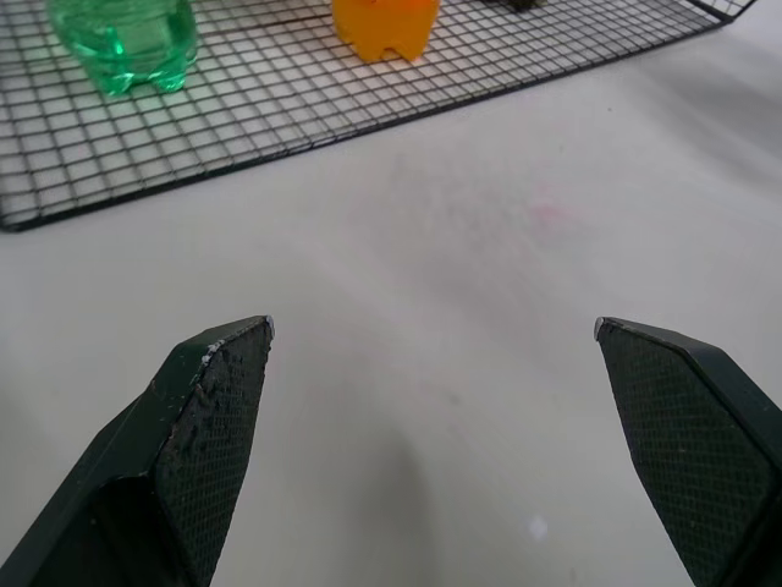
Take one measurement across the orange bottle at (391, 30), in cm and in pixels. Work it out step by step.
Actual span ≈ 5.3 cm
Opposite edges: (336, 30), (430, 30)
Apparent span = 430 − 336 = 94 px
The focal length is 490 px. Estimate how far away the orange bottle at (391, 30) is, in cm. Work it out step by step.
Distance from the camera = focal length × actual span / apparent span = 490 × 5.3 / 94 = 27.6 cm
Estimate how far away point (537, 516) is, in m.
0.128
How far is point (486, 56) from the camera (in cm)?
29.6
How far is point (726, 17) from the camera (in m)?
0.366
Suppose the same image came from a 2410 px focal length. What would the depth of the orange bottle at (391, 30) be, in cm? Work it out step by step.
Distance from the camera = focal length × actual span / apparent span = 2410 × 5.3 / 94 = 135.9 cm
